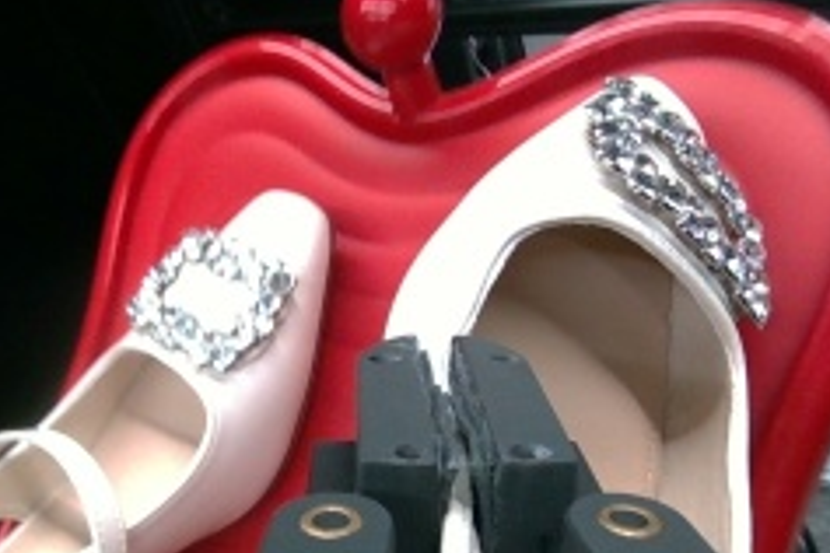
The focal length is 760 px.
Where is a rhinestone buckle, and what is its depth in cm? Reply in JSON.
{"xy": [208, 306], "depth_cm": 23.7}
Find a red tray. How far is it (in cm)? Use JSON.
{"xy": [267, 117], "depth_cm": 30.1}
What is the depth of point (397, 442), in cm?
8.6
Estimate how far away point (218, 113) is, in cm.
31.5
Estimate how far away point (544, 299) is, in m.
0.18
